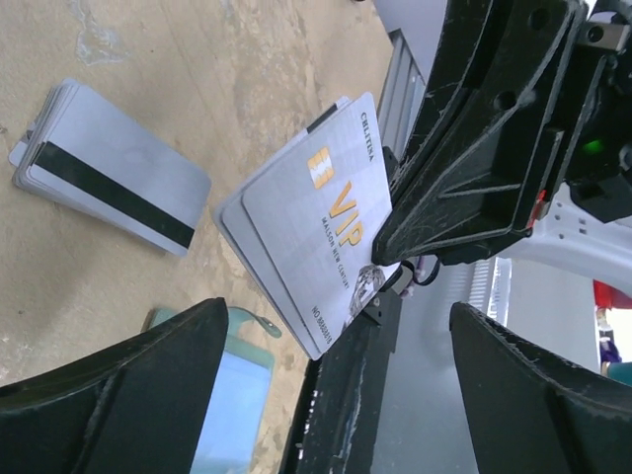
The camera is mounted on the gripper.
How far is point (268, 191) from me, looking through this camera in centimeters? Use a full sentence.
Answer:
Measured from the camera, point (268, 191) is 11.3 cm away.
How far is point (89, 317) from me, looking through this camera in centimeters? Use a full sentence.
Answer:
Measured from the camera, point (89, 317) is 21.8 cm away.
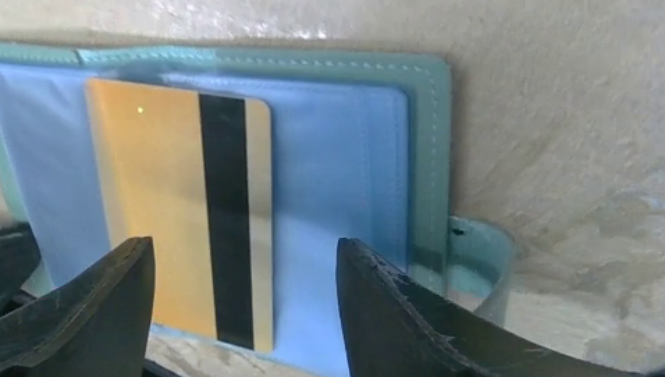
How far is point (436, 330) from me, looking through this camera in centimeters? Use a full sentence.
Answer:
Measured from the camera, point (436, 330) is 9.0 cm away.
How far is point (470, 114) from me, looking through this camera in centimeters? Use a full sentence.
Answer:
Measured from the camera, point (470, 114) is 14.1 cm away.
